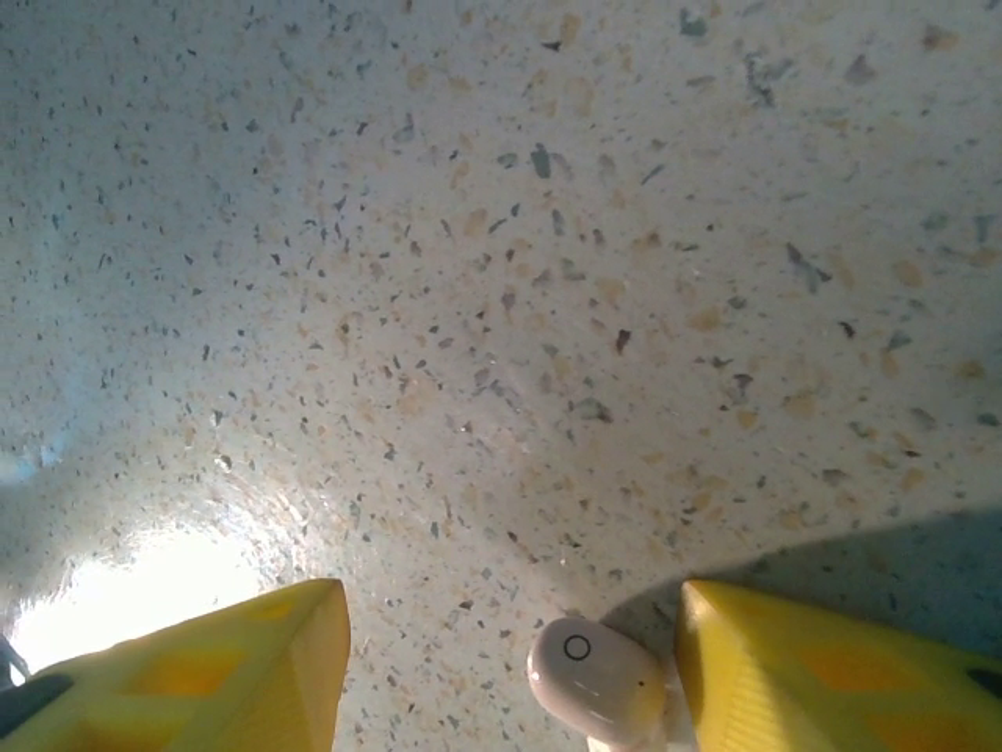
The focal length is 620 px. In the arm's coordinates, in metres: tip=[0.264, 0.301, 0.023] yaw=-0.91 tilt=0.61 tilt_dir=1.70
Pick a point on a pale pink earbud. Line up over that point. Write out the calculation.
Pale pink earbud: pixel (603, 682)
Where the gripper would land: (553, 573)
Offset right in the picture ~ 0.014 m
Offset up in the picture ~ -0.010 m
Picture right, in the arm's axes = (cos(yaw), sin(yaw)) = (cos(-0.91), sin(-0.91)) = (0.614, -0.790)
Picture up, in the arm's axes = (-sin(yaw), cos(yaw)) = (0.790, 0.614)
Move = offset right * picture right + offset up * picture up = 0.014 * (0.614, -0.790) + (-0.010) * (0.790, 0.614) = (0.001, -0.017) m
Target = tip + move = (0.264, 0.301) + (0.001, -0.017) = (0.265, 0.284) m
Distance to move = sqrt(0.001**2 + (-0.017)**2) = 0.017 m
Already lined up (within 0.02 m)? 0.017 < 0.02, so yes
